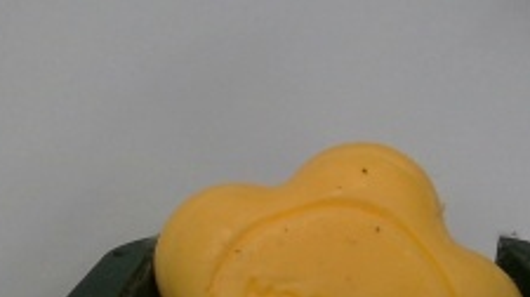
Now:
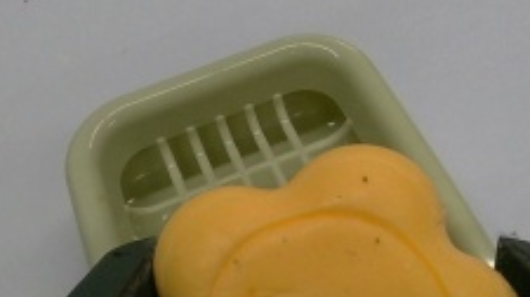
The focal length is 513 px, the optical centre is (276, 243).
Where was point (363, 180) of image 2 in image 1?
moved
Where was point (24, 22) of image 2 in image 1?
out of view
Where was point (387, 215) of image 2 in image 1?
moved
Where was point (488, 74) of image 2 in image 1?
out of view
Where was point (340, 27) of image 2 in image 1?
out of view
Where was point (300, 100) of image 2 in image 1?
out of view
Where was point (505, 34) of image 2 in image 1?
out of view
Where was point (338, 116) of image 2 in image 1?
out of view
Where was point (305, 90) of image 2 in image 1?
out of view
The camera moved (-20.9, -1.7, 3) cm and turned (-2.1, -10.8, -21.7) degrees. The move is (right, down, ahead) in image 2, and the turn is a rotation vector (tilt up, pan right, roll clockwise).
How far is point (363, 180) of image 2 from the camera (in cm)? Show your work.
Same point in image 1: it moved, so can't triangulate
Estimated depth ≈ 7.6 cm
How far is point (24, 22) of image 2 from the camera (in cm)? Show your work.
Same point in image 1: out of view, so can't triangulate
Estimated depth ≈ 19.0 cm
